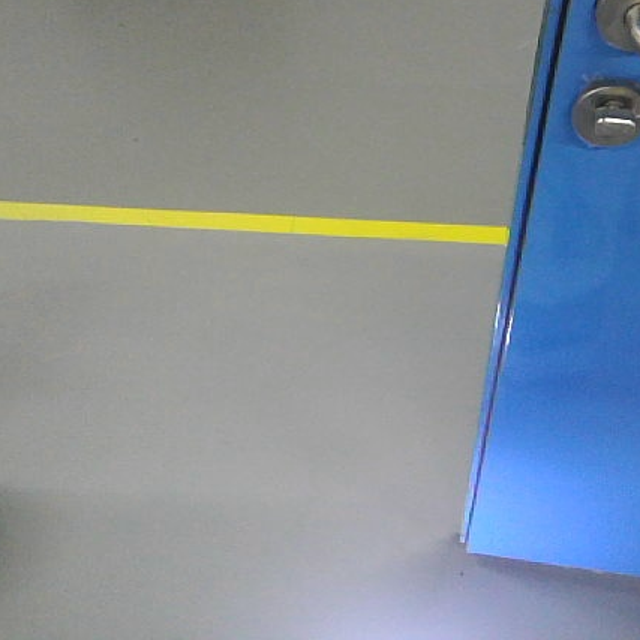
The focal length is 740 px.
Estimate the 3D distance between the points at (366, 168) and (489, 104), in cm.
41.7
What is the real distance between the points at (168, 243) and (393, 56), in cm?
92.2
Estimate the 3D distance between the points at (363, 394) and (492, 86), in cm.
103.6
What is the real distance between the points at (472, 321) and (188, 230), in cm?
71.7
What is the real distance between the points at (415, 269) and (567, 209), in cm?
108.3
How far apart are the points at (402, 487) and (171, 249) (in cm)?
78.7
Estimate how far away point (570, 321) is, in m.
0.72
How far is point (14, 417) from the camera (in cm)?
144.7
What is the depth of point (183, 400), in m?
1.46
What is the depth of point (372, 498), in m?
1.33
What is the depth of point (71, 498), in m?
1.34
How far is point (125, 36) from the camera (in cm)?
239.8
